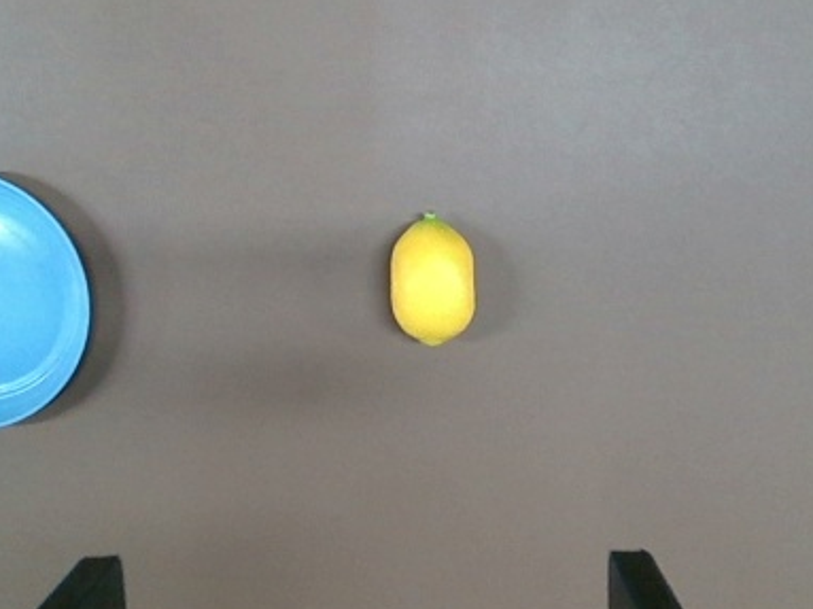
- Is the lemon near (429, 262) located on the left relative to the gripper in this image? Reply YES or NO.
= NO
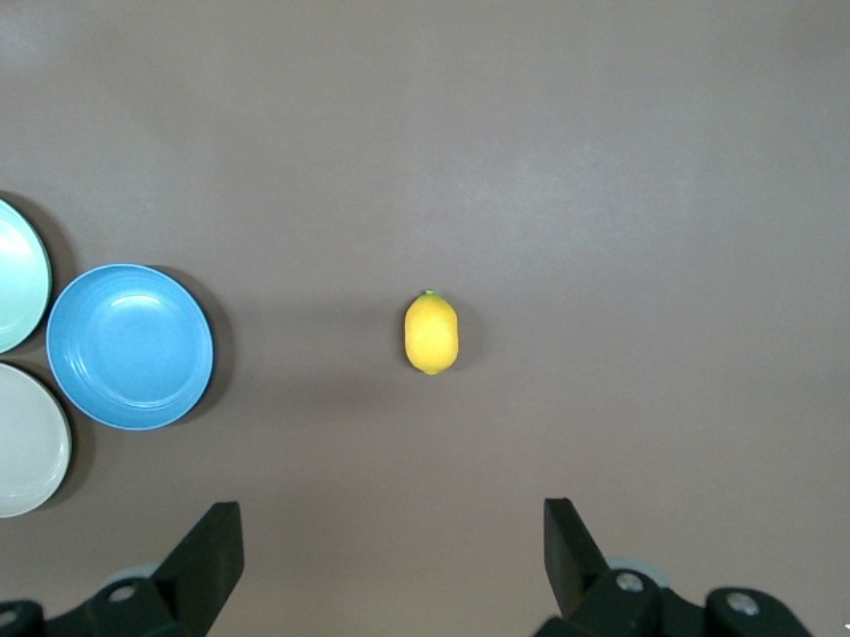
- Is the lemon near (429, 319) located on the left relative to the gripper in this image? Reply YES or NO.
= NO
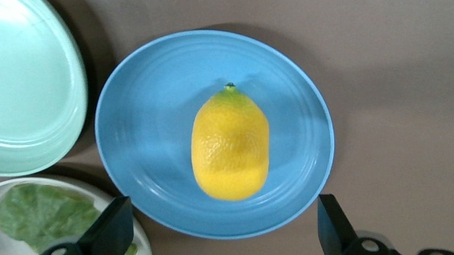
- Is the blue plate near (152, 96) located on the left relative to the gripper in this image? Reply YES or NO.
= YES
